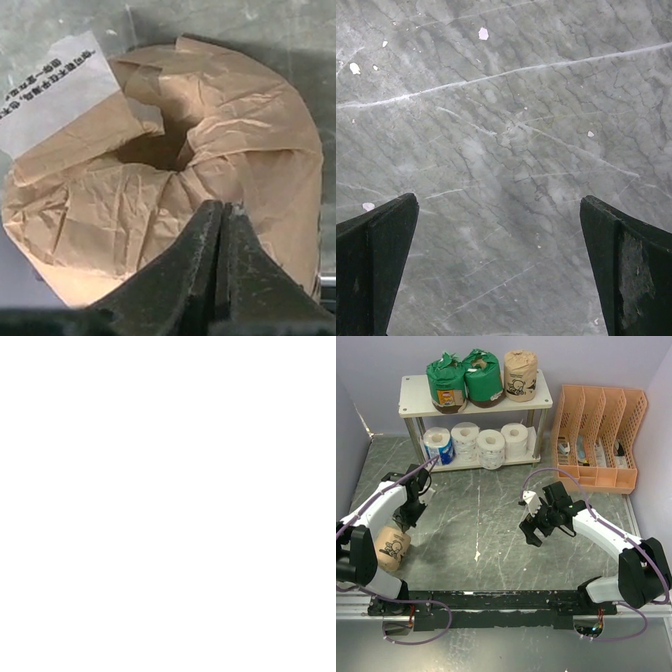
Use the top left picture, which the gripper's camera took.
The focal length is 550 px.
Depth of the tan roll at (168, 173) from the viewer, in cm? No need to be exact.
About 16 cm.
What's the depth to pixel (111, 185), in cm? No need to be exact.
About 16 cm.
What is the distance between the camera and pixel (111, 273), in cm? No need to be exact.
About 15 cm.
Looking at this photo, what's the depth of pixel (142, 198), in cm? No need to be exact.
About 16 cm.
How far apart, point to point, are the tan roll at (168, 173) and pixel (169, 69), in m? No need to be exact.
About 0.05 m.
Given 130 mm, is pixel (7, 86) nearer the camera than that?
No.
